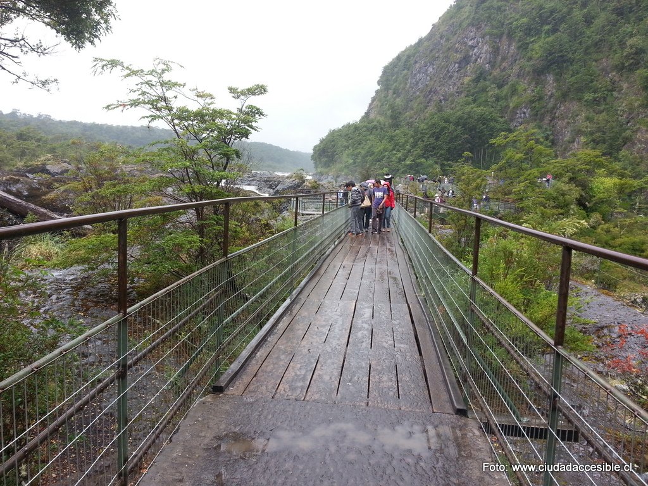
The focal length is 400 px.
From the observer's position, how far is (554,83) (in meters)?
73.8

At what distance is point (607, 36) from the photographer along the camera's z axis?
6981 cm

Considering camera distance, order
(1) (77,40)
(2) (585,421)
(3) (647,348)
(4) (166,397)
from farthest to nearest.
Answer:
1. (1) (77,40)
2. (3) (647,348)
3. (4) (166,397)
4. (2) (585,421)

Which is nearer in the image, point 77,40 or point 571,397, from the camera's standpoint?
point 571,397

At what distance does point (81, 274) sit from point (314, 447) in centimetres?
811

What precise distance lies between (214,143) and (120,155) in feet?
11.8

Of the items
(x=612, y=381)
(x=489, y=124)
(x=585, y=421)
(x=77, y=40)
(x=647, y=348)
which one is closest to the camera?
(x=585, y=421)

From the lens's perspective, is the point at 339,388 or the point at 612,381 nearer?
the point at 339,388

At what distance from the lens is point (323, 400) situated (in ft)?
8.84

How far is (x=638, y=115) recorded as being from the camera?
55531mm

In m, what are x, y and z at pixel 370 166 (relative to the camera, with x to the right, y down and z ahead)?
(9.17, -15.15, 78.88)

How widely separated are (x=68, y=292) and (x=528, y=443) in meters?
8.52

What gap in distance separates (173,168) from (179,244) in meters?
2.06

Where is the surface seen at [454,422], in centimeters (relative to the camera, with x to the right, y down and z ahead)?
(81, 111, 247)

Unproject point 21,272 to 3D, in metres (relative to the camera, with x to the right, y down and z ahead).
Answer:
(-2.42, 0.24, 3.20)

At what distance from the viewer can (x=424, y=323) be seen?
4363 millimetres

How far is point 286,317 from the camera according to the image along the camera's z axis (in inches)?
172

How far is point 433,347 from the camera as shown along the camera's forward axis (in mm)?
3674

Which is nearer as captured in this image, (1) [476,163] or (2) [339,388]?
(2) [339,388]

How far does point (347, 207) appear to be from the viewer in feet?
41.6

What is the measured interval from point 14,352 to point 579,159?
25.6m

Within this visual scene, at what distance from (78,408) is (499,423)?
81.2 inches

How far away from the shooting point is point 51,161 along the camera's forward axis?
2067 cm
